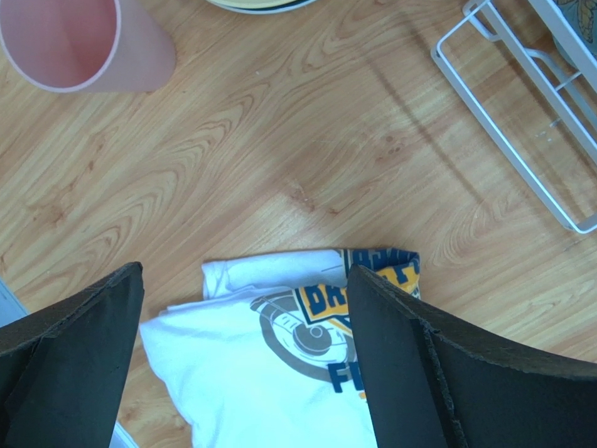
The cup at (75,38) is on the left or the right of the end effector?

left

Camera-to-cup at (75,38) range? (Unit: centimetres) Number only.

32.1

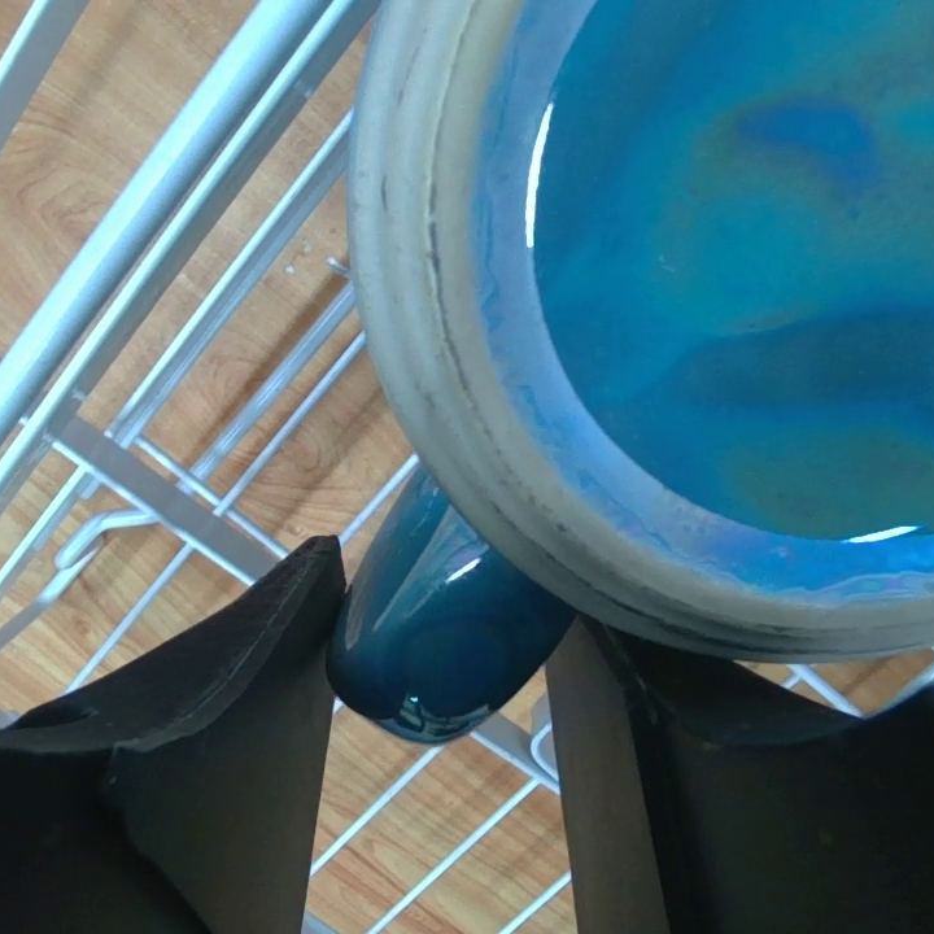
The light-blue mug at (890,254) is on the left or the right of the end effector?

right

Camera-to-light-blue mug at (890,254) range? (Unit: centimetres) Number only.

7.4

